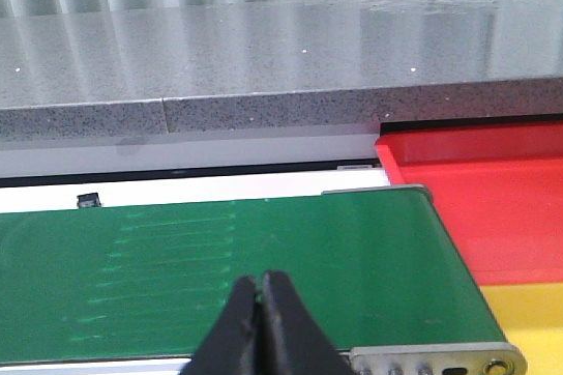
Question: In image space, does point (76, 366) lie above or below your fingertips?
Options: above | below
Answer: below

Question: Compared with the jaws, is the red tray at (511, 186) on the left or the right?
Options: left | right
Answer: right

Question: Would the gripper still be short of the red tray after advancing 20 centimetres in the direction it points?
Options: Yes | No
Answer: Yes

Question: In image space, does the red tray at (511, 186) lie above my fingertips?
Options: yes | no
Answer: yes

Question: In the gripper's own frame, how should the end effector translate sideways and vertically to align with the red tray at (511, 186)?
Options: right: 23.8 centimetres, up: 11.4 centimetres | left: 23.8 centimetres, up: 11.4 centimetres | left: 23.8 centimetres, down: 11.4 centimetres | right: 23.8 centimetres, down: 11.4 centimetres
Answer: right: 23.8 centimetres, down: 11.4 centimetres

